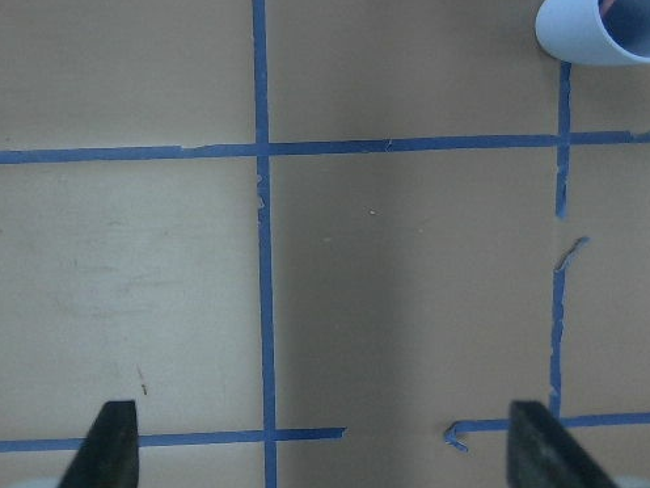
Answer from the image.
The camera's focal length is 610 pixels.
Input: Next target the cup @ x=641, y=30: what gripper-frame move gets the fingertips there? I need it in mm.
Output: 250 to the right, then 145 up, then 293 forward
